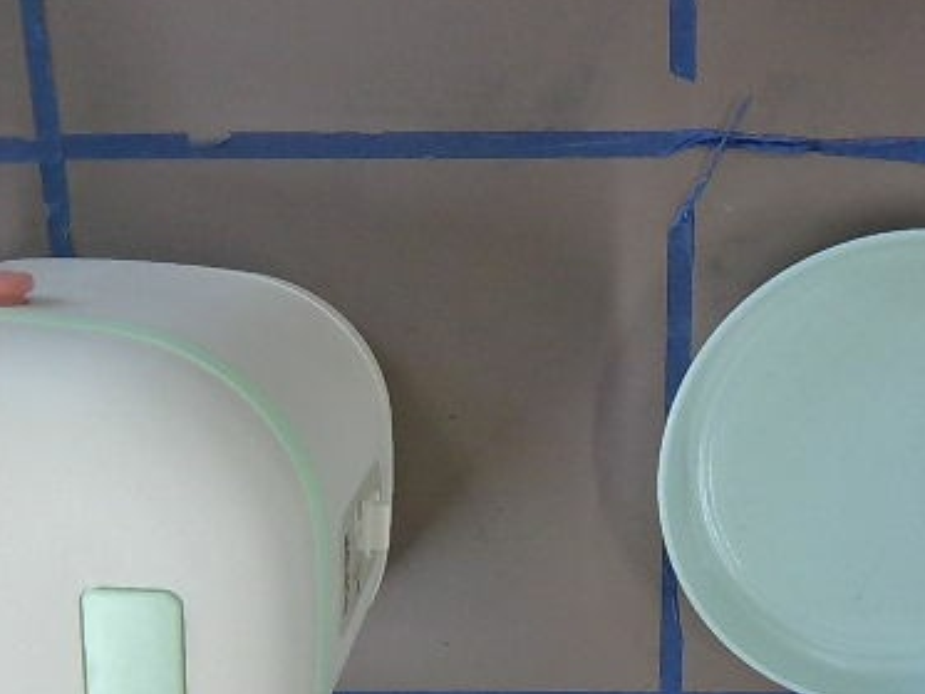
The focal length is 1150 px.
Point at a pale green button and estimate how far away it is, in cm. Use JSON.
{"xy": [130, 625], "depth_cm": 29.4}
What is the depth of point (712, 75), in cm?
43.1
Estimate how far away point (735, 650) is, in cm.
46.6
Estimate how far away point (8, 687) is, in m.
0.30
